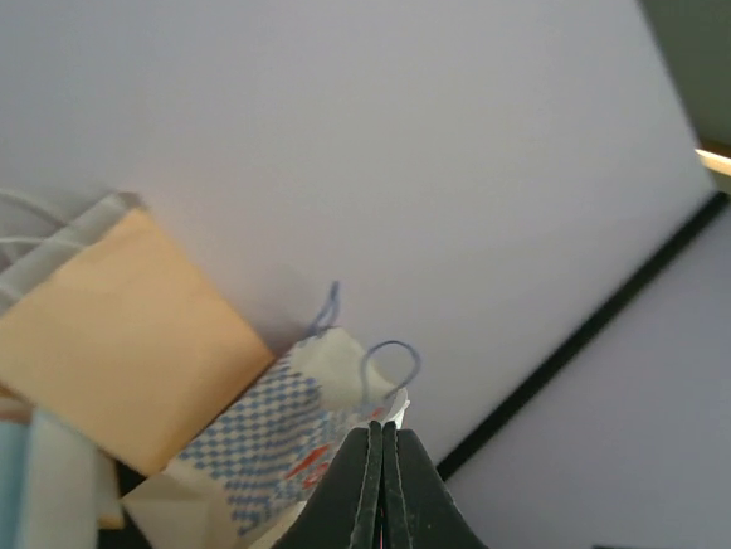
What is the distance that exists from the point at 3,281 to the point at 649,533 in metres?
0.98

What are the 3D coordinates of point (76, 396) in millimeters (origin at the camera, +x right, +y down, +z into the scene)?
(-303, 127, 520)

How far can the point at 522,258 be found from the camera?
873 millimetres

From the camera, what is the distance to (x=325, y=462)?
63.2 cm

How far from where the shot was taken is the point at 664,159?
0.88 metres

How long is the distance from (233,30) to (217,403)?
0.45 meters

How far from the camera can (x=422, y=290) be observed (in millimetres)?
830

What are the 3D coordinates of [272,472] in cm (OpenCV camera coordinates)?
(-10.4, 22.1, 55.0)

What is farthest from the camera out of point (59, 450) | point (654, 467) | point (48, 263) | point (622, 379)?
point (622, 379)

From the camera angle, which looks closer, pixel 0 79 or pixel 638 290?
pixel 0 79

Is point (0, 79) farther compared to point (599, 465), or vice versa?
point (599, 465)

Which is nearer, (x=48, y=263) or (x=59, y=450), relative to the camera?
(x=59, y=450)

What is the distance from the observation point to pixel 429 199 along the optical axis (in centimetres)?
75.2

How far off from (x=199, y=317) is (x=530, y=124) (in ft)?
1.81

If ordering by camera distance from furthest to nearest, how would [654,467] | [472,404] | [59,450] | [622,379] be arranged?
[472,404], [622,379], [654,467], [59,450]

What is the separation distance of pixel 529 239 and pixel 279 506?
58.1 centimetres

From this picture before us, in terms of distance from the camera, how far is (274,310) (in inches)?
29.71

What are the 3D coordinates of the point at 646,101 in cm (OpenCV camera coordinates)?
(46.6, -28.7, 80.2)

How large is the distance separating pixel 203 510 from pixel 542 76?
0.74 m

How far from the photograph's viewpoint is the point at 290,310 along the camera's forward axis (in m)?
0.76

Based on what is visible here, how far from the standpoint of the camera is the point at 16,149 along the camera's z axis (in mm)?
549

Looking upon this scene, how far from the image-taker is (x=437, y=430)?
1024 millimetres

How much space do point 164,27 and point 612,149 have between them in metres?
0.70
